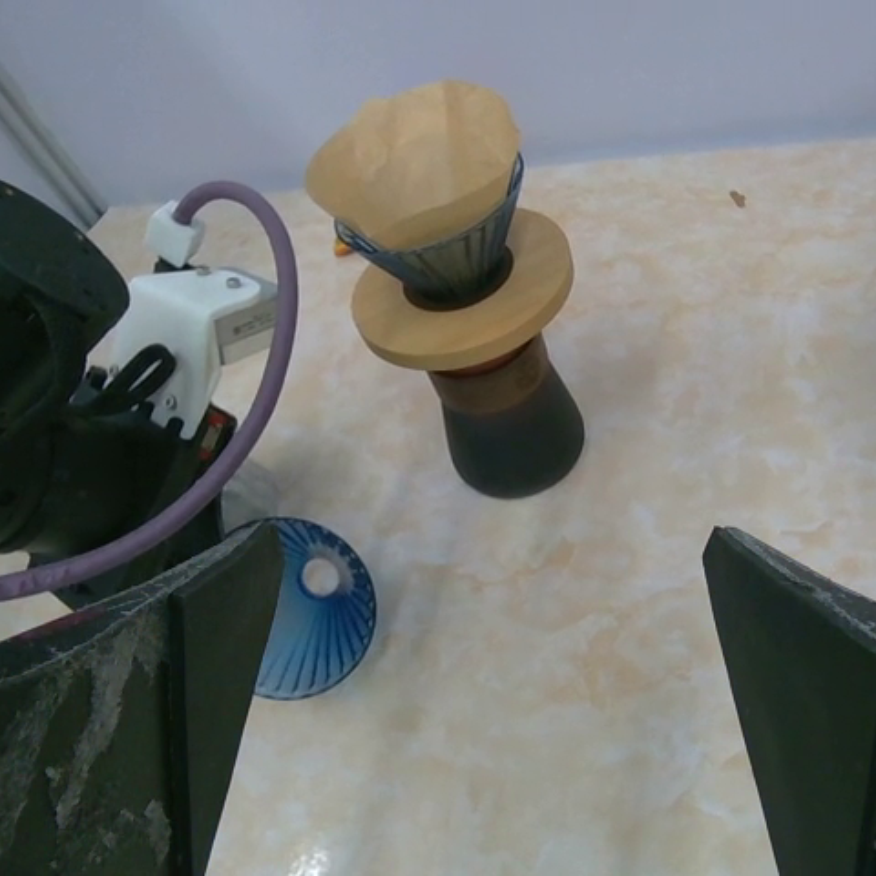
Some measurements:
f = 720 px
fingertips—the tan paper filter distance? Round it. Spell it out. Eleven inches
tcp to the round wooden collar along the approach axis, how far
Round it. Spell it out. Seven inches
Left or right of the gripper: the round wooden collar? Left
